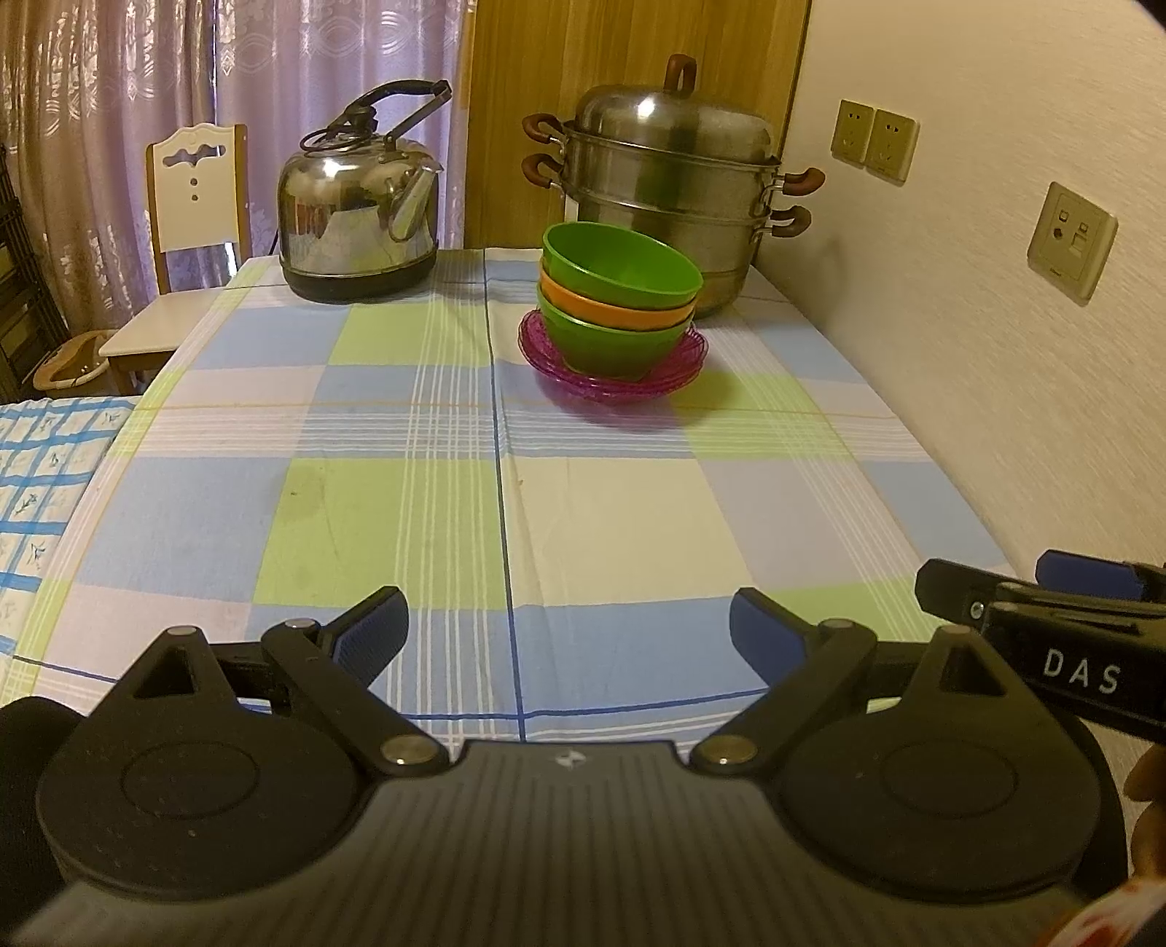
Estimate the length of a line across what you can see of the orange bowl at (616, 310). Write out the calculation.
True span ≈ 12.7 cm
Edge pixels: (539, 289), (683, 323)
Apparent span = √((683 − 539)² + (323 − 289)²) = 148 px
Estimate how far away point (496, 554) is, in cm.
36.8
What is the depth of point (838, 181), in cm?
62.5
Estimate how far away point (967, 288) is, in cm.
43.7
